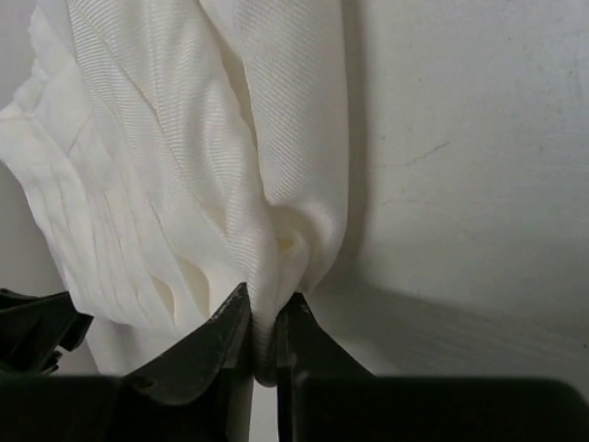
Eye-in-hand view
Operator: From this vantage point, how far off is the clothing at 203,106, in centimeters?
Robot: 14.3 centimeters.
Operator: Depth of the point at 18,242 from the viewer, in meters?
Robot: 0.769 meters.
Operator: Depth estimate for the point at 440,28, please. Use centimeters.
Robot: 9.7 centimeters.
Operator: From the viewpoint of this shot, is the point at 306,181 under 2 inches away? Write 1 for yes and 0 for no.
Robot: 0
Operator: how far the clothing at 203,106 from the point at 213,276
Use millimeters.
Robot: 66 millimeters.
